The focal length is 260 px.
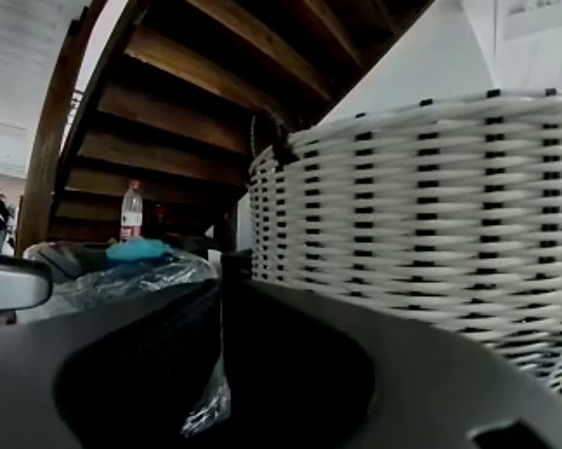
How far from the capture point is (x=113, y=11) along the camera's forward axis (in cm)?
83.0

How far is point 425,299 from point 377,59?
68.03 inches

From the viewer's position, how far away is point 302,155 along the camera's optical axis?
200mm

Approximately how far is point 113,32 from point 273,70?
0.80 meters

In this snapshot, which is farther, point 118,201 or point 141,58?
point 118,201

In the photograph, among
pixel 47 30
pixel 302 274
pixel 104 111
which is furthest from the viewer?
pixel 47 30

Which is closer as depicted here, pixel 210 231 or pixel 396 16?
pixel 396 16

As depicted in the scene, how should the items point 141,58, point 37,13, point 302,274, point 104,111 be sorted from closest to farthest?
1. point 302,274
2. point 141,58
3. point 104,111
4. point 37,13

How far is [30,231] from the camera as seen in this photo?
1.01m

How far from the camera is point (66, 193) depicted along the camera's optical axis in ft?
3.86

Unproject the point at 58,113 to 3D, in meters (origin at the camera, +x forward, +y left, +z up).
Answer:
(1.038, 1.236, 0.573)

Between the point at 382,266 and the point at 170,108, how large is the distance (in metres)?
1.31

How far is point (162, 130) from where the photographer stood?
117.6cm

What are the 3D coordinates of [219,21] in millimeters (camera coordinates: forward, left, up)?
(796, 209, 775)

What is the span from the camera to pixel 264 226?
24.3 cm

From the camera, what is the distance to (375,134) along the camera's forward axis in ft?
0.54

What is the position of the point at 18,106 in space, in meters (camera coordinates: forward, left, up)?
(2.279, 3.671, 1.488)

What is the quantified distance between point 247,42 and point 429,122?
1.10 m

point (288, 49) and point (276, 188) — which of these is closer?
point (276, 188)

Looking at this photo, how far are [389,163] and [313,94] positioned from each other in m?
1.54

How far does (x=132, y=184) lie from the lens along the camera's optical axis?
768 mm

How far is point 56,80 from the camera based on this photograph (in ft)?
3.29

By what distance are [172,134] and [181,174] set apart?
12.46 inches
